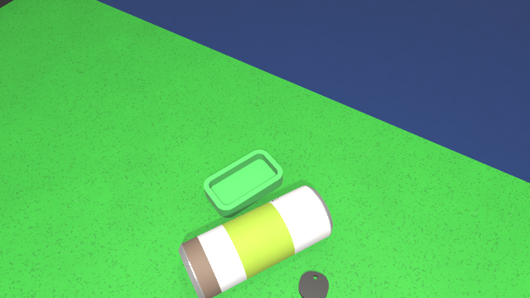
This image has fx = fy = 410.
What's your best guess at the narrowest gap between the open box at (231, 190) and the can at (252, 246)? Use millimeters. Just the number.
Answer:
21
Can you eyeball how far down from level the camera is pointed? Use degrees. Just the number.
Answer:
53
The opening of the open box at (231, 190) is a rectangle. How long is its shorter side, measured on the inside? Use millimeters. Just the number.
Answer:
36
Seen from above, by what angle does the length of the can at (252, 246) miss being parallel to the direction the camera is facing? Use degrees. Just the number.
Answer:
64
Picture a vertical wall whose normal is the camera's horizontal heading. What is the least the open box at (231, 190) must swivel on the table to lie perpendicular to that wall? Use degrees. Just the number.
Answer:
56
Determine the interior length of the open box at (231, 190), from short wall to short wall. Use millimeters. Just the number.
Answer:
69
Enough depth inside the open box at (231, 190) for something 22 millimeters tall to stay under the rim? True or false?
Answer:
False.
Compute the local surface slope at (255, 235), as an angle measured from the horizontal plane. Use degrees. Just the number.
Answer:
14
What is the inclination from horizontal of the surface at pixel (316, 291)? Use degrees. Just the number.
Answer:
0
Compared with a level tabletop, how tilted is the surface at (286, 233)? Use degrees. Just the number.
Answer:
37
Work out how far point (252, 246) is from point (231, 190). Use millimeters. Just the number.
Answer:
97
